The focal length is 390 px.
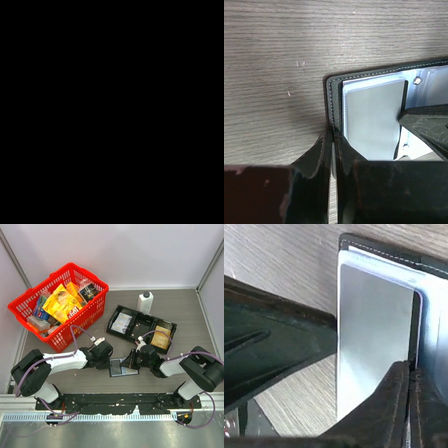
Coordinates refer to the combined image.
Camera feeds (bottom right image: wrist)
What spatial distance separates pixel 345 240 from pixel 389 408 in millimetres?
108

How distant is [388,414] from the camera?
94 millimetres

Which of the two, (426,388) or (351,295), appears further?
(351,295)

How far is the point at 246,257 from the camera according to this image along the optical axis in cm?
31.8

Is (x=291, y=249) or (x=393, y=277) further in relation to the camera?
(x=291, y=249)

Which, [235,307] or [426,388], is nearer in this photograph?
[426,388]

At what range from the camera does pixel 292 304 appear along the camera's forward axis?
19.2cm

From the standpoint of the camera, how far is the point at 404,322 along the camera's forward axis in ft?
0.49

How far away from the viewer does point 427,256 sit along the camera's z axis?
0.453 ft

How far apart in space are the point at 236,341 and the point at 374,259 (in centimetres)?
6.9

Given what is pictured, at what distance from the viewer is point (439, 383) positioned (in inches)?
5.46

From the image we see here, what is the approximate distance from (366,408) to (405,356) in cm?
5.6

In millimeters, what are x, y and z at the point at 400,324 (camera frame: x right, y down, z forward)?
(25, -4, 150)

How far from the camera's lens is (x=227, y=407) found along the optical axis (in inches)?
7.29

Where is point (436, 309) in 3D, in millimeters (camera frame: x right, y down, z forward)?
(35, -9, 134)

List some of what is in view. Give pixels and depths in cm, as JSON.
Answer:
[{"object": "grey card", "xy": [379, 336], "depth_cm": 16.4}]

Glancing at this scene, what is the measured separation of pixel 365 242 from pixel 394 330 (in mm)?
43

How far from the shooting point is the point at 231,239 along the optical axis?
0.34m
